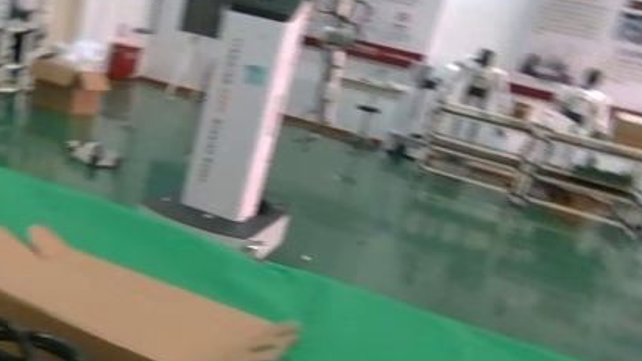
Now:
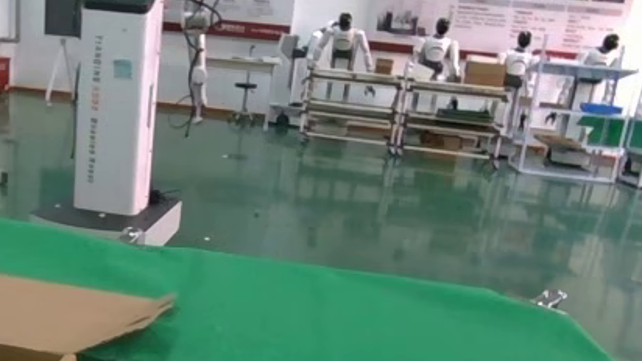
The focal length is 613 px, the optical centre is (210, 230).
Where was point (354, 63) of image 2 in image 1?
[488, 102]
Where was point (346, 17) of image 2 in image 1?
[488, 54]
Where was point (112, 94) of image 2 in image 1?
[240, 98]
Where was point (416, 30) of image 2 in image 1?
[562, 77]
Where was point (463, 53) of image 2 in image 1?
[612, 109]
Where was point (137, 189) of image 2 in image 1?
[248, 196]
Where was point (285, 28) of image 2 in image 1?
[419, 57]
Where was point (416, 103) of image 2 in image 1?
[550, 155]
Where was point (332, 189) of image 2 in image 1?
[441, 229]
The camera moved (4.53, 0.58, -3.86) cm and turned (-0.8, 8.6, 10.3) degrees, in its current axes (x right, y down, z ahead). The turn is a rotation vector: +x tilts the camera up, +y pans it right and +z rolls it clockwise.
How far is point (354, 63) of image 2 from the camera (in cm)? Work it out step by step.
In image 1: (488, 102)
Lens distortion: small
Corrected for the turn = (488, 102) rotated by (0.8, -8.6, -10.3) degrees = (358, 62)
Parallax in x = 358 - 354 = 4 px, too small to triangulate
Depth by eye: about 612.2 cm
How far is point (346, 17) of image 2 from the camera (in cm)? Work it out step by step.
In image 1: (488, 54)
Lens distortion: small
Corrected for the turn = (488, 54) rotated by (0.8, -8.6, -10.3) degrees = (351, 17)
Parallax in x = 351 - 346 = 5 px, too small to triangulate
Depth by eye: about 607.5 cm
